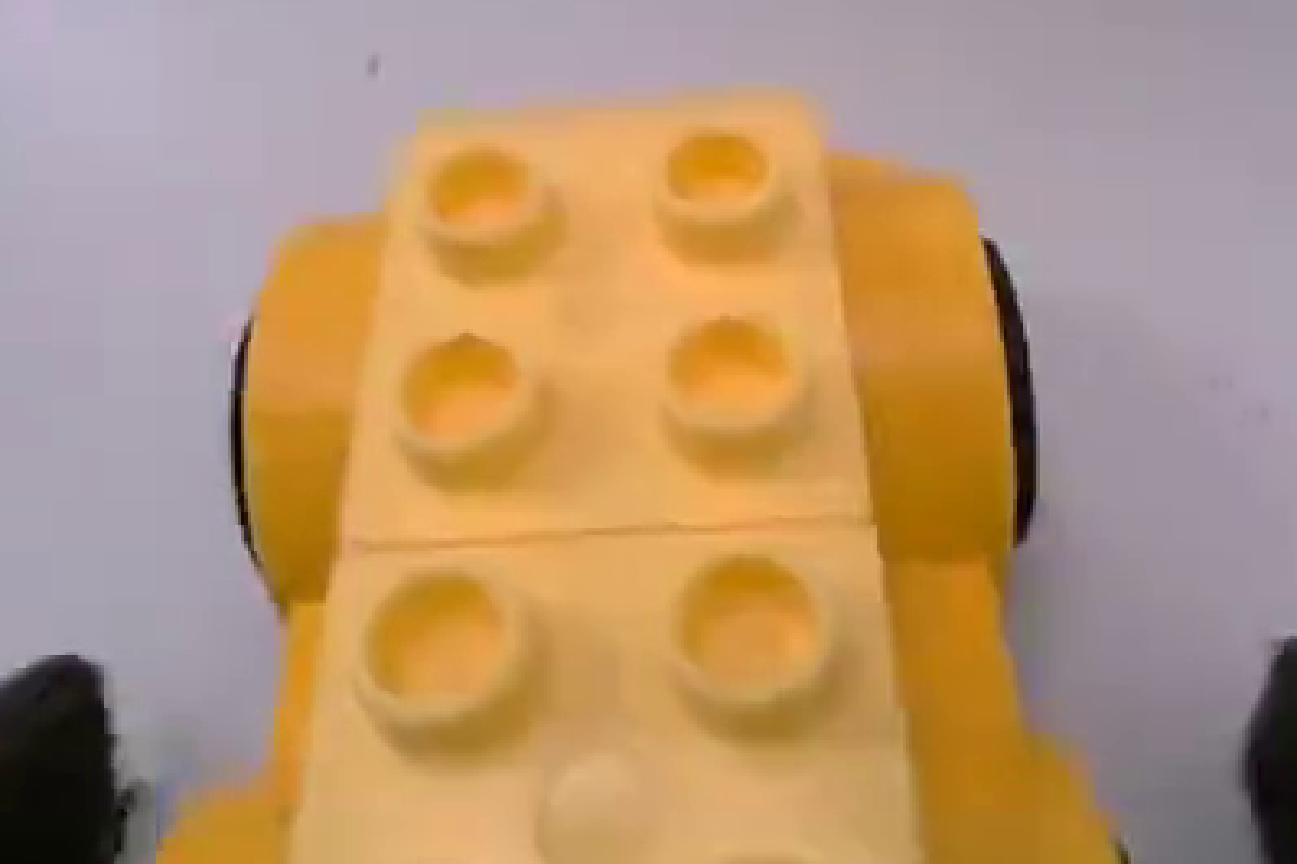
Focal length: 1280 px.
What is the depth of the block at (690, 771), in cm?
6.6
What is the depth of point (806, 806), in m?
0.06
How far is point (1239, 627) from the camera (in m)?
0.11
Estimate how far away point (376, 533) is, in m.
0.08
